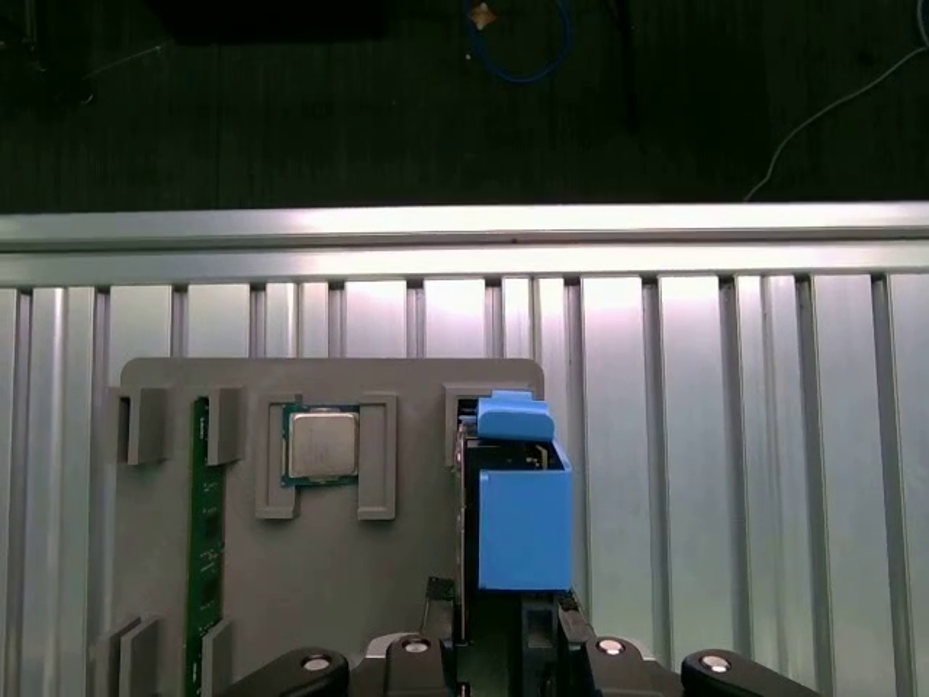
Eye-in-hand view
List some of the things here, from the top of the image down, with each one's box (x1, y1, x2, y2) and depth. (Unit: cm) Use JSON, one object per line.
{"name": "blue cable", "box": [464, 0, 572, 84], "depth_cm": 112.7}
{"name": "gray plastic tray", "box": [94, 359, 543, 697], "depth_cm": 27.3}
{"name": "green RAM module", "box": [183, 398, 224, 697], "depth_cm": 25.5}
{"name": "silver CPU processor", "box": [286, 409, 359, 481], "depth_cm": 26.7}

